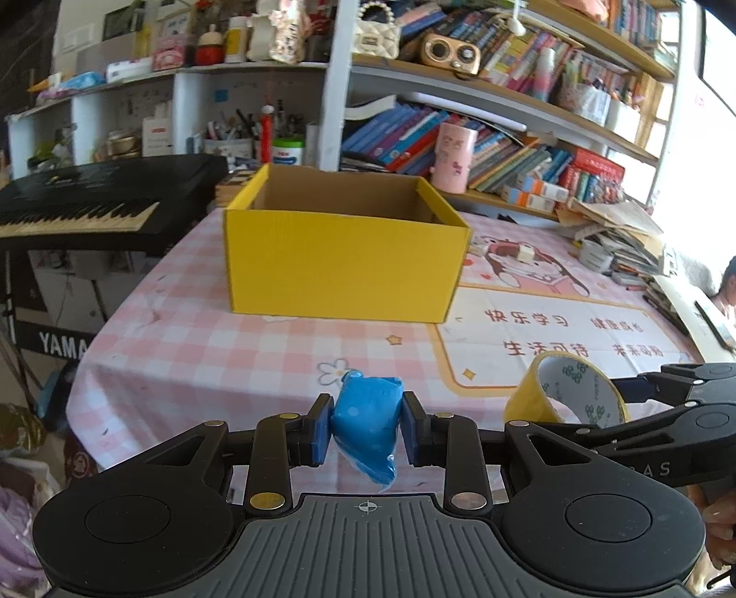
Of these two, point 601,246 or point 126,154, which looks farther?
point 126,154

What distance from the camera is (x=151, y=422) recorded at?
0.977 ft

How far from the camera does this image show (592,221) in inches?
27.94

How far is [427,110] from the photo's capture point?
71.4 cm

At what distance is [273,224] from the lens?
0.29 m

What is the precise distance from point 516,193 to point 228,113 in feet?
2.82

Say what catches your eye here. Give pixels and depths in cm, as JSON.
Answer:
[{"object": "packet", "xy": [365, 425], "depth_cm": 12.1}, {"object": "table", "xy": [183, 340], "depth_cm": 30.2}, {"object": "keyboard", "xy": [92, 202], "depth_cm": 53.9}, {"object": "box", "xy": [342, 264], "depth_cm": 32.5}]

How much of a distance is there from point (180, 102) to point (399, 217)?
2.183 ft

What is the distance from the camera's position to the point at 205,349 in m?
0.30

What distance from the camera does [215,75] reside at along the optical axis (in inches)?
30.14

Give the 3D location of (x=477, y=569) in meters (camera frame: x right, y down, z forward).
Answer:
(0.017, 0.040, 0.041)

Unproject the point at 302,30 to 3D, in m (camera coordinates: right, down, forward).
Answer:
(-0.149, -0.632, 0.553)

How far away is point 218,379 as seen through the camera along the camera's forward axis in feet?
0.90

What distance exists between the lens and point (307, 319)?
35.9cm

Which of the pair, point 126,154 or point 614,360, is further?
point 126,154

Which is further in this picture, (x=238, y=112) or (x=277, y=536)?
(x=238, y=112)

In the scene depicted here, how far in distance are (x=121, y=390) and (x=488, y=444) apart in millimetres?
336

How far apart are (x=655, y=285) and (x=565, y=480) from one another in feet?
2.66
